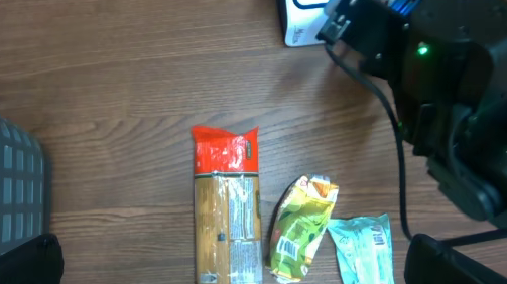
If the teal packet seen at (360, 233) must end up exactly halfway across the photo, which way does it travel, left or right?
left
In a vertically flipped version of this photo, is the teal packet seen at (360, 233) on the right or left?
right
